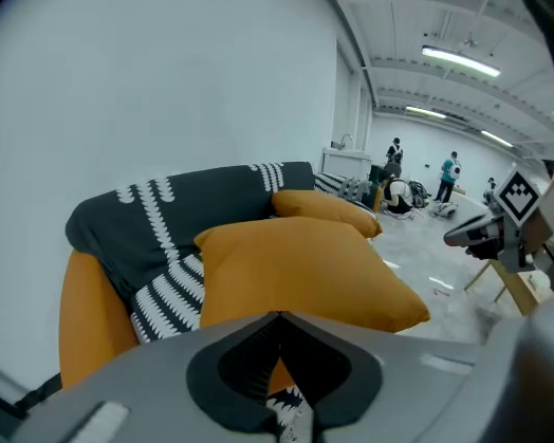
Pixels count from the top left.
What's the distance to the point at (169, 206) from the camera position?

511 millimeters

Which is closer: the point at (365, 374), the sofa backrest seen at (181, 217)?

the point at (365, 374)

Estimate the camera's range to the point at (263, 130).

900 millimeters

What is the depth value of the point at (243, 231)?

345 millimeters

